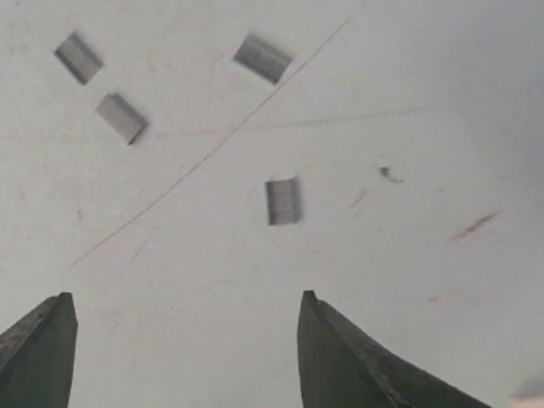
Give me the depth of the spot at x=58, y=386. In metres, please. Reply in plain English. The spot at x=58, y=386 appears at a camera distance of 0.126m.
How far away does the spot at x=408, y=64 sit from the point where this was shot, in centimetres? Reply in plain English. Looking through the camera, the spot at x=408, y=64 is about 33.5cm away.
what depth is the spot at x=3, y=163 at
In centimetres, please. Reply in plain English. In this image, the depth of the spot at x=3, y=163 is roughly 35.9cm.
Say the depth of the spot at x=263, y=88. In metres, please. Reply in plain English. From where the picture was taken, the spot at x=263, y=88 is about 0.343m away.
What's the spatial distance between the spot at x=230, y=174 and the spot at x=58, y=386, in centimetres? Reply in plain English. The segment joining the spot at x=230, y=174 and the spot at x=58, y=386 has a length of 22.4cm.
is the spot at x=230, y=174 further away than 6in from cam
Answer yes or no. yes
